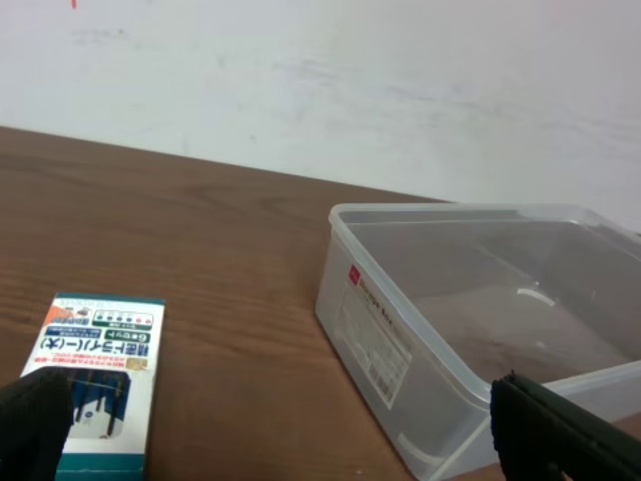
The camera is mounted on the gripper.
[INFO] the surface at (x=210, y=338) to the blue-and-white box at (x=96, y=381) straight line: 9.4 centimeters.
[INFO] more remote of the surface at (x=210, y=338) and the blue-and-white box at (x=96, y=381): The surface at (x=210, y=338).
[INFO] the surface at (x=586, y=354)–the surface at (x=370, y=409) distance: 24.7 centimeters.
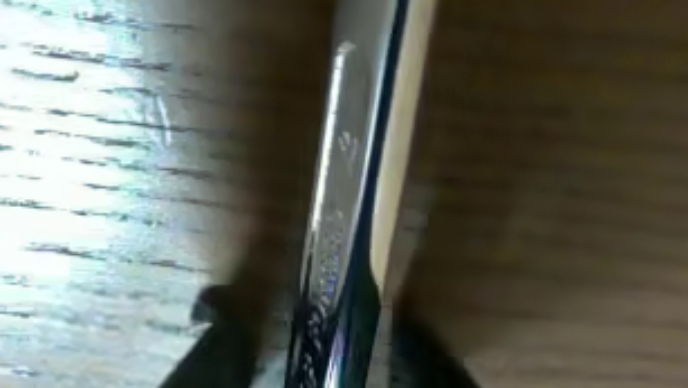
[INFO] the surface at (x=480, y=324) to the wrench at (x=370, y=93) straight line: 3.8 centimeters.
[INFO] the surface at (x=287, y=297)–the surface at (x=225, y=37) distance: 3.5 centimeters.
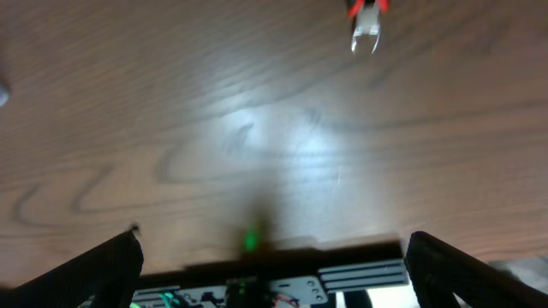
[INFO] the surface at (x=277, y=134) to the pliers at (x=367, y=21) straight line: 11.3 centimeters.
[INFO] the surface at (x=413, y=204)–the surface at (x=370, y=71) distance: 15.9 centimeters.
